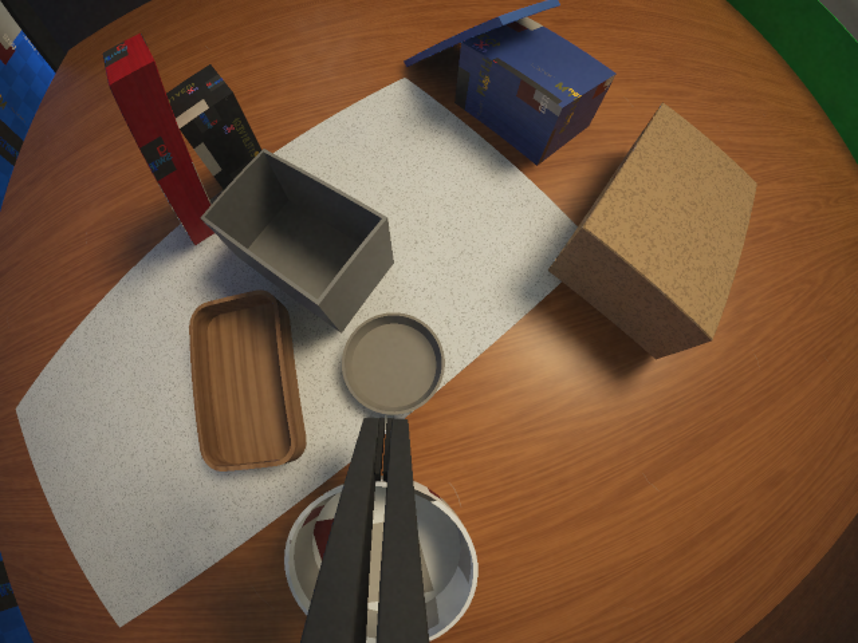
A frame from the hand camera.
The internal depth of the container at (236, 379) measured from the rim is 1.9 cm.
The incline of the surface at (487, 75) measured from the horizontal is 90 deg.
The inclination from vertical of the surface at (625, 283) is 0 deg.
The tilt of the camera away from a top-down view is 15 deg.
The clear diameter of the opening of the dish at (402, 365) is 5.5 cm.
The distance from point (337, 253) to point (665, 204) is 20.7 cm.
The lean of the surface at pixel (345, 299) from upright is 0 deg.
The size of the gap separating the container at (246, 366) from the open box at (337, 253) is 0.7 cm.
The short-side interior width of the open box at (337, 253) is 5.1 cm.
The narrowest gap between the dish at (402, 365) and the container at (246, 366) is 3.0 cm.
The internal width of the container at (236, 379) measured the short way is 5.6 cm.
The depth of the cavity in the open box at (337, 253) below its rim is 5.5 cm.
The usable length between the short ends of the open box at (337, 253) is 8.9 cm.
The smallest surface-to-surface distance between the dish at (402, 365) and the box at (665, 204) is 8.7 cm.
